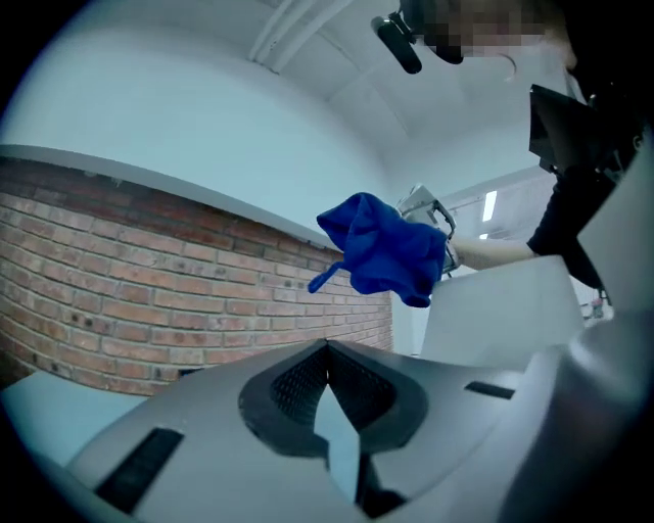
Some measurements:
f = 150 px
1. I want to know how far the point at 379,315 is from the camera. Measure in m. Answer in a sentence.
The estimated depth of the point at 379,315 from the camera is 1.248 meters.
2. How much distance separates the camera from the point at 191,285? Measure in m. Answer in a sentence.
In camera coordinates, the point at 191,285 has a depth of 0.424 meters.
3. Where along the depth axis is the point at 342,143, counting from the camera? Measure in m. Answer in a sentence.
The point at 342,143 has a depth from the camera of 1.184 meters.
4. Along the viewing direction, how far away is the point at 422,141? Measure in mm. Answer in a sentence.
The camera sees the point at 422,141 at a depth of 1537 millimeters.
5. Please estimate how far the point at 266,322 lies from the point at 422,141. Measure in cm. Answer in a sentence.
From the point at 266,322 to the point at 422,141 it is 259.5 centimeters.
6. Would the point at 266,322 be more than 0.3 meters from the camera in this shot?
yes
